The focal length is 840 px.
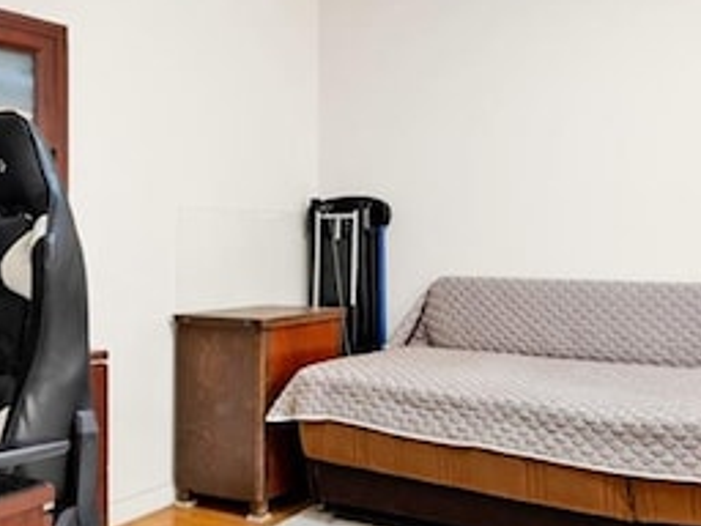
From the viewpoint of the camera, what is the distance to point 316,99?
4.35 meters

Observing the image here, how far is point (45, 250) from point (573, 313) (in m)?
2.28

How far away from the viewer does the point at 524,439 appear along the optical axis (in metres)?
2.64

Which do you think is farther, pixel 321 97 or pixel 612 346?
pixel 321 97

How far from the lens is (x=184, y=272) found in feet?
11.8

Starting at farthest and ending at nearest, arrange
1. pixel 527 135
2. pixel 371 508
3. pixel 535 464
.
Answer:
pixel 527 135
pixel 371 508
pixel 535 464

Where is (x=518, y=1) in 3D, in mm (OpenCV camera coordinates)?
(771, -1178, 3722)

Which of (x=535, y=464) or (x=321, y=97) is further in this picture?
(x=321, y=97)

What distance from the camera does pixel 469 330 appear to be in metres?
3.71

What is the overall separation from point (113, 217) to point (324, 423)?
3.59 feet

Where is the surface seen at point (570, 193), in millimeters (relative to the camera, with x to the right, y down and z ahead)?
(984, -309, 3604)

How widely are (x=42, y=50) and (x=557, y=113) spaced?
2024mm

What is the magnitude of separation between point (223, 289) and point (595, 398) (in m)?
1.78

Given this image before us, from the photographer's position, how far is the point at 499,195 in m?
3.80

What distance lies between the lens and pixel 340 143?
4.28 m

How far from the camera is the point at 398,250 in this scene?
13.5 ft

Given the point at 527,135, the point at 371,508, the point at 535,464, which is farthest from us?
the point at 527,135

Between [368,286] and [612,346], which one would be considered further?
[368,286]

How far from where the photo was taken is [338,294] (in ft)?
13.5

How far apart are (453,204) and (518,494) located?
1625mm

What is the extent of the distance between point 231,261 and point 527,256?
1.32 m

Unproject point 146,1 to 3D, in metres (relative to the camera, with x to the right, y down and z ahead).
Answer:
(-0.76, -1.01, 3.42)

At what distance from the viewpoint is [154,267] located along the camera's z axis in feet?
11.4
